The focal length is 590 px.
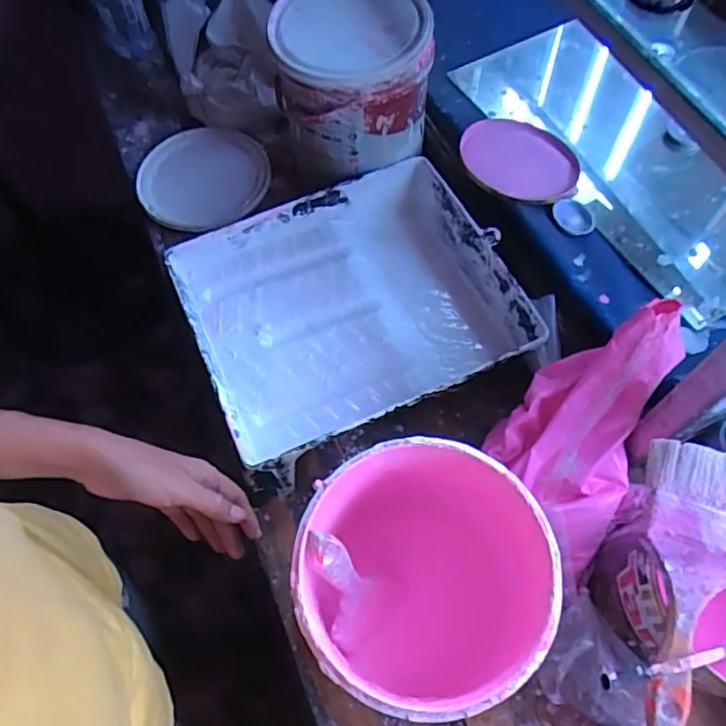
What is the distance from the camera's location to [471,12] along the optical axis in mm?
790

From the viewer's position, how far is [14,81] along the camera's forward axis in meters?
1.043

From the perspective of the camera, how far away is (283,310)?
0.668m

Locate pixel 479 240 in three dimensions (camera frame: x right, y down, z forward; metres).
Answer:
(0.133, -0.139, 0.666)

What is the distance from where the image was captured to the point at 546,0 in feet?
2.425

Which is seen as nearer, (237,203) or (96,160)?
(237,203)

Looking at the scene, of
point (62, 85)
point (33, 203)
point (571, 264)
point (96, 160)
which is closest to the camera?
point (571, 264)

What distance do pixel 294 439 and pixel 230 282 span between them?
21.3 centimetres

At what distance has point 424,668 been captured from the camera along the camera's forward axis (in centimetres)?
51.1

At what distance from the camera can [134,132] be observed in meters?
0.858

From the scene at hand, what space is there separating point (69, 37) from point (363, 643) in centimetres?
102.3

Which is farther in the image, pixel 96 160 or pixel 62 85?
pixel 96 160

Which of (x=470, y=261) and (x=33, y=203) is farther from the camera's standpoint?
(x=33, y=203)

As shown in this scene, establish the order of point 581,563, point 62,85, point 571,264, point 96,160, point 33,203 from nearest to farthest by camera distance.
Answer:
point 581,563 < point 571,264 < point 62,85 < point 96,160 < point 33,203

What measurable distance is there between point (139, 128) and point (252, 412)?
0.521 meters

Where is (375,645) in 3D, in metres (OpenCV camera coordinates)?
(0.011, 0.251, 0.520)

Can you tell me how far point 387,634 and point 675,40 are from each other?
53.1cm

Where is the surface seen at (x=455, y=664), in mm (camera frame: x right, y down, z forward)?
(81, 264, 514)

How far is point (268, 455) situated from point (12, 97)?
0.927 metres

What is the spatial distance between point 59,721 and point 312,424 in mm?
358

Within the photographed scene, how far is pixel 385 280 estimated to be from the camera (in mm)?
693

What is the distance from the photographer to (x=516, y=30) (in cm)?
80.2

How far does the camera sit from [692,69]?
422 millimetres
